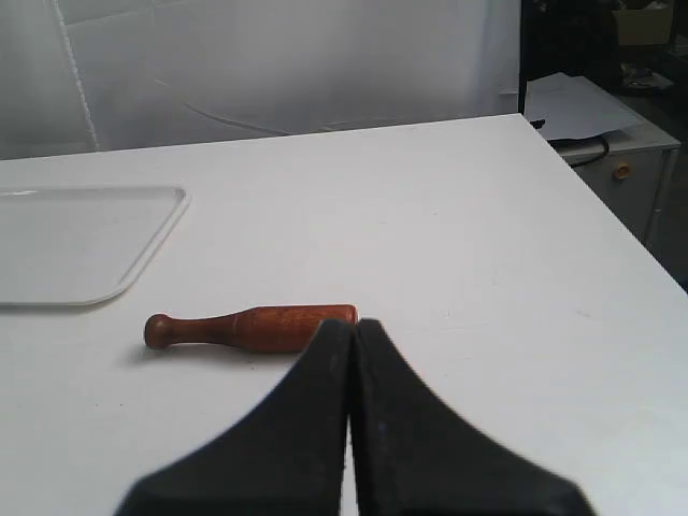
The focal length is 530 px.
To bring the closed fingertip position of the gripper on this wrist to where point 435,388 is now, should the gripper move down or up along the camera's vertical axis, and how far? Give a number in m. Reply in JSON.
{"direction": "down", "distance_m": 0.063}

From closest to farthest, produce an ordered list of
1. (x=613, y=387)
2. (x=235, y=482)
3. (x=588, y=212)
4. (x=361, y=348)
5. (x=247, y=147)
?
(x=235, y=482), (x=361, y=348), (x=613, y=387), (x=588, y=212), (x=247, y=147)

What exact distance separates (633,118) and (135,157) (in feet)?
2.944

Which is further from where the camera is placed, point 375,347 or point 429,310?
point 429,310

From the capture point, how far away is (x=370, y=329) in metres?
0.110

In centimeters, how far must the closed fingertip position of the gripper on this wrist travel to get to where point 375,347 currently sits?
2.4

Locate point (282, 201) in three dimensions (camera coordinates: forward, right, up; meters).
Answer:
(0.566, -0.065, 0.039)

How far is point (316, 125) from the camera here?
808mm

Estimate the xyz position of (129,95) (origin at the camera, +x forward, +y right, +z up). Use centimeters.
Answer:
(77.6, -31.0, 20.8)

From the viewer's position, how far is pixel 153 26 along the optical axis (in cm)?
72.6

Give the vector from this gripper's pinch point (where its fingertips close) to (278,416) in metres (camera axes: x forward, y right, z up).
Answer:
(-0.045, -0.011, 0.009)

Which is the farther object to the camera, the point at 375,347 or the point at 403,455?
the point at 375,347

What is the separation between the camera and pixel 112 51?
0.740 metres

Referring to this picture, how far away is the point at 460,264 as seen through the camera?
1.476 feet

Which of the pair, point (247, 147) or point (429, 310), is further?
point (247, 147)

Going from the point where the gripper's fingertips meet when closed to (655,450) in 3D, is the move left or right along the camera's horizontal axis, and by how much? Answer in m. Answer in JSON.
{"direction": "right", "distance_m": 0.170}

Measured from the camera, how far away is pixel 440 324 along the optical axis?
0.392 meters

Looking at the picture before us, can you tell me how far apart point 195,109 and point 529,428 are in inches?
25.79

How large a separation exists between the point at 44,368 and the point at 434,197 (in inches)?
14.85

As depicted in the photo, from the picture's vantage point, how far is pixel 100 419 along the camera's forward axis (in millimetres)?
340

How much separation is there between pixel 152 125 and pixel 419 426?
811 millimetres

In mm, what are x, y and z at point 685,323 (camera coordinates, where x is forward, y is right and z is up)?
(375, 240, -59)

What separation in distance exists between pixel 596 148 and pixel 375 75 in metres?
0.457

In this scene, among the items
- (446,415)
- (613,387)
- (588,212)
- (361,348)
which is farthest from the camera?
(588,212)

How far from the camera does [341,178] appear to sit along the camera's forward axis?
1.971ft

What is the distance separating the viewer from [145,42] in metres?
0.737

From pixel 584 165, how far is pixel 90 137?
2.715ft
